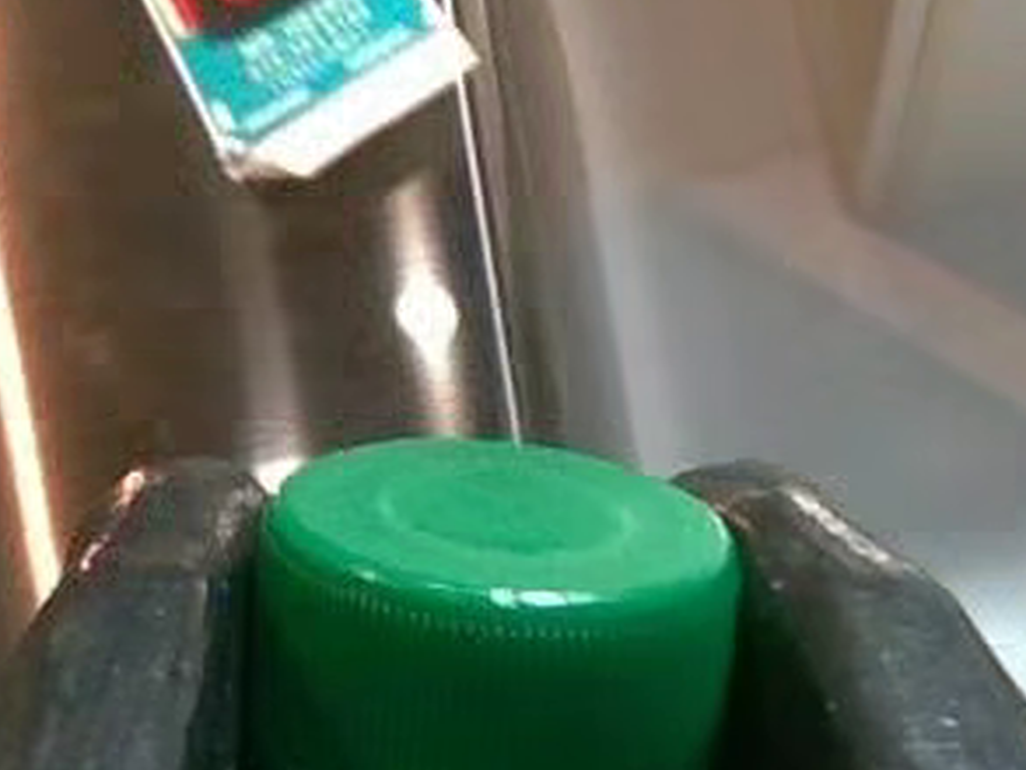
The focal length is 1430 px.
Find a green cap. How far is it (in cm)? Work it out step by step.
Location: (495, 624)
Endpoints: (250, 663), (719, 719)
Size in pixels = √((719 − 250)² + (719 − 663)²) = 472 px
Physical size ≈ 2.6 cm
Distance = focal length × physical size / size in pixels = 1430 × 2.6 / 472 = 7.9 cm
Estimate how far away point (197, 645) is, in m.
0.075
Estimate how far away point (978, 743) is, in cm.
6.5
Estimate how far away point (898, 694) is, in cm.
6.8
